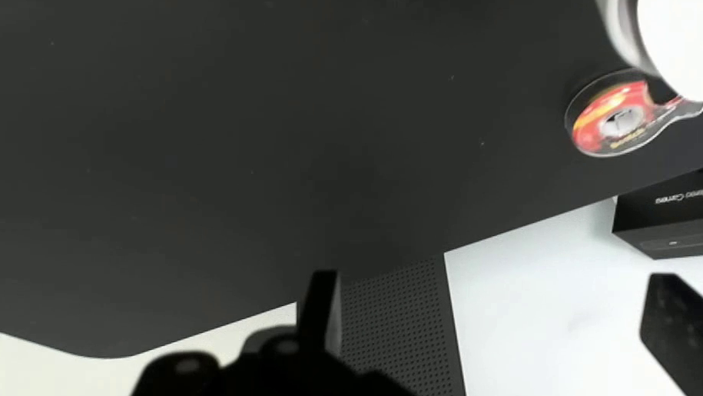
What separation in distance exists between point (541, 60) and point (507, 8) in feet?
0.16

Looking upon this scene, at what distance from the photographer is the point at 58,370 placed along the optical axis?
1311 mm

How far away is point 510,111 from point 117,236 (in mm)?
335

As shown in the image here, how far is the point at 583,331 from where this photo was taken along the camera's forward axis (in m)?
0.85

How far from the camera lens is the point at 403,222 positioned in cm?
48.8

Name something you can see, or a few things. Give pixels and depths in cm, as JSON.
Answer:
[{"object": "red-orange roll", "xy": [609, 119], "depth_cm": 36.5}, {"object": "spoon", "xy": [682, 23], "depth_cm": 18.0}]

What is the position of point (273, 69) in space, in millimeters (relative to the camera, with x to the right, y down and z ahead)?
(-46, -77, 346)

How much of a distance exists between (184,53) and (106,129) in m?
0.09

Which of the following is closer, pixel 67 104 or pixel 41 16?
pixel 41 16

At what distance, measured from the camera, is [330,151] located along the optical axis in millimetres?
410

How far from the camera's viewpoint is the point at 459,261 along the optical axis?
101.6 centimetres

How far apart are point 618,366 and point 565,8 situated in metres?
0.67

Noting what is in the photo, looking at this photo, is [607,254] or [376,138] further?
[607,254]

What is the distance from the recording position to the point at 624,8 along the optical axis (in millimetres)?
171

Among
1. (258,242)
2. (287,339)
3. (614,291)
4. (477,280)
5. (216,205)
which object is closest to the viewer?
(287,339)

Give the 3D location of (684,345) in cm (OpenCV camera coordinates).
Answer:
(8.2, 3.6, 13.2)

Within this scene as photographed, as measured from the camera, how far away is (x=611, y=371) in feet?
2.66

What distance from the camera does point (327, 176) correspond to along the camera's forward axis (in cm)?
43.3
